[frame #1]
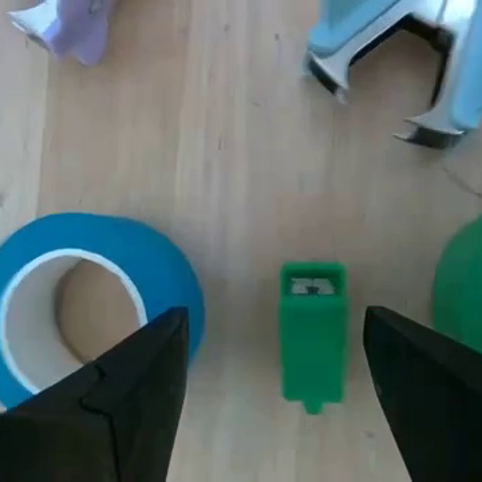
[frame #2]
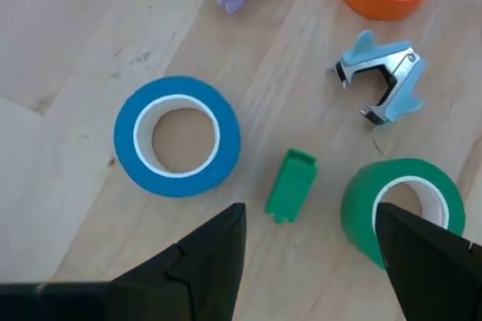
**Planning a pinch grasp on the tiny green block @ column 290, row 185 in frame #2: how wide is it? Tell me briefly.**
About 18 millimetres.

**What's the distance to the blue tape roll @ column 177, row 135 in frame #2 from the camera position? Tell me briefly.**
185 millimetres from the camera.

